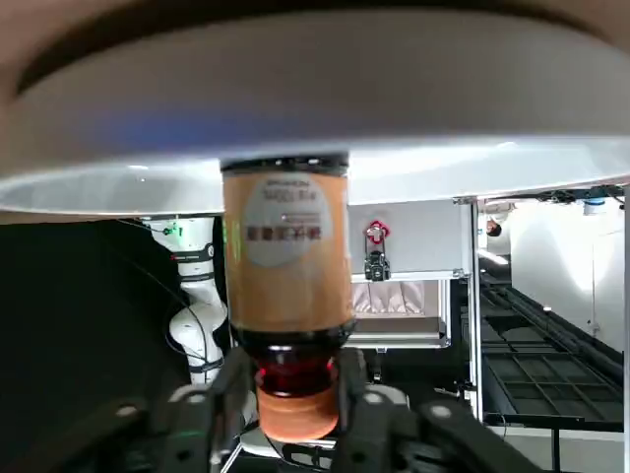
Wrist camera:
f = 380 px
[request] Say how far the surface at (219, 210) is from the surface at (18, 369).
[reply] It's about 88.4 cm.
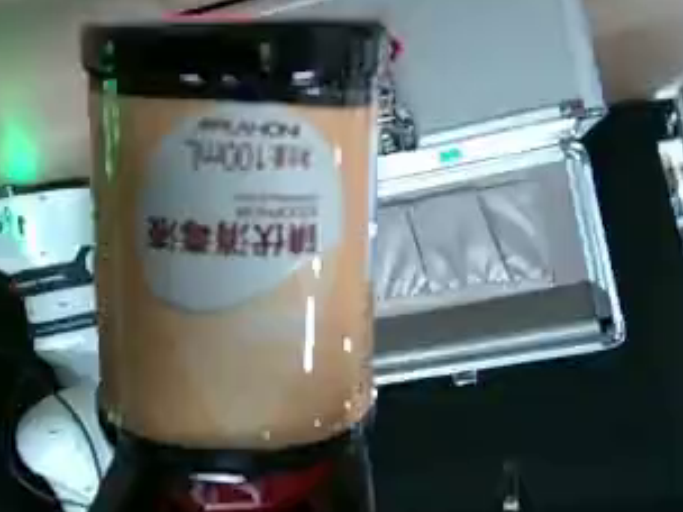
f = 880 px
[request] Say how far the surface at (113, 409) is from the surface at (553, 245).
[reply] It's about 60.6 cm.
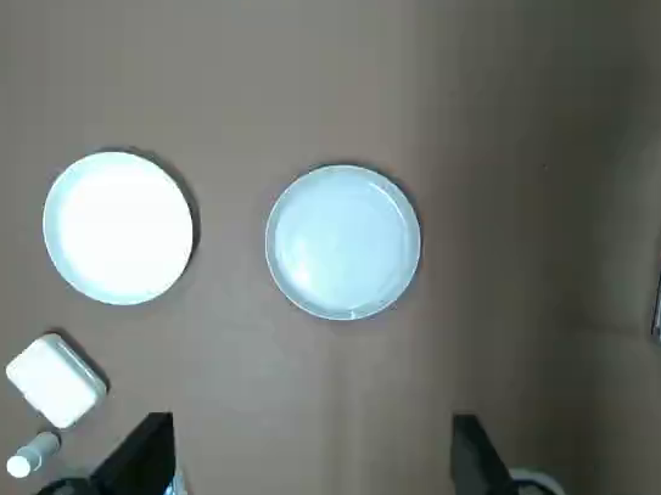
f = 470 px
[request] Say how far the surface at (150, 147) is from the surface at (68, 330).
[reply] It's about 25.9 cm.
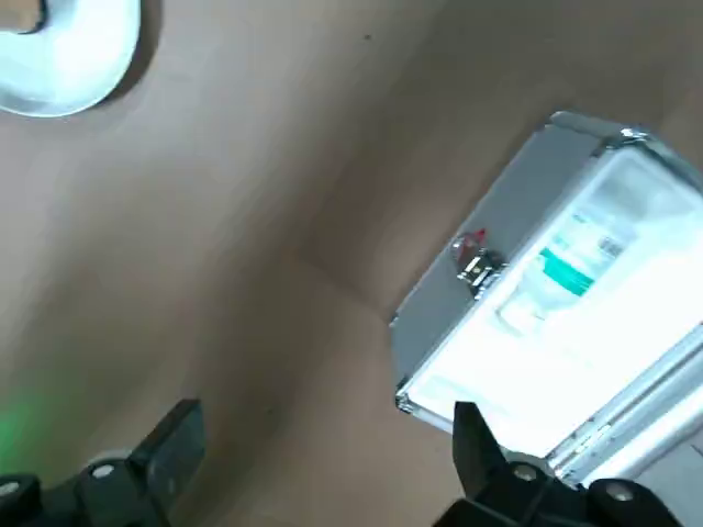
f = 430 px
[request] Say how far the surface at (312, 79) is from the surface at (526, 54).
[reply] It's about 17.0 cm.
